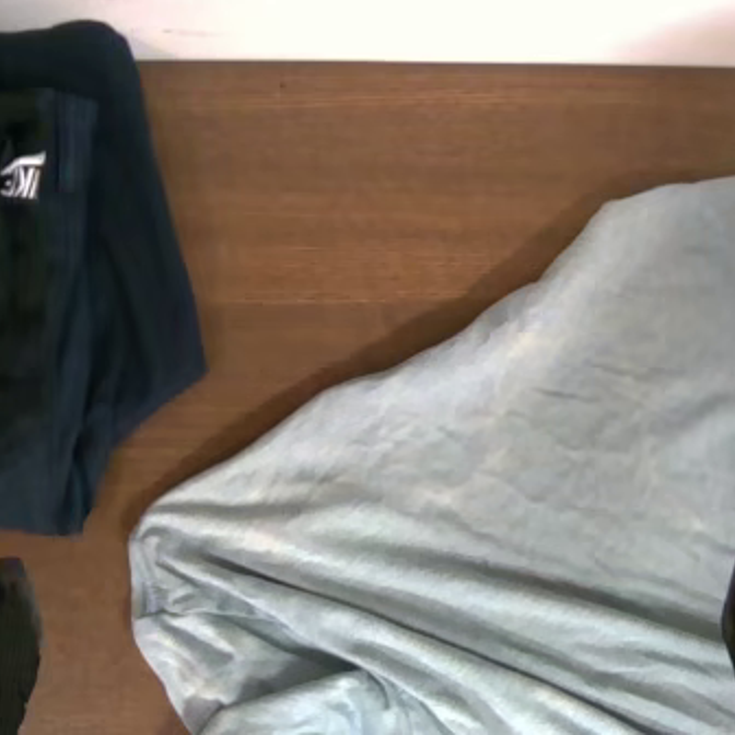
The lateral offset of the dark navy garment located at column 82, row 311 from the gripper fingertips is 15.3 centimeters left.
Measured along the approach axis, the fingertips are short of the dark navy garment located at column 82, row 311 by 25.5 centimeters.
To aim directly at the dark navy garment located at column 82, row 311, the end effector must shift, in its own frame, down.
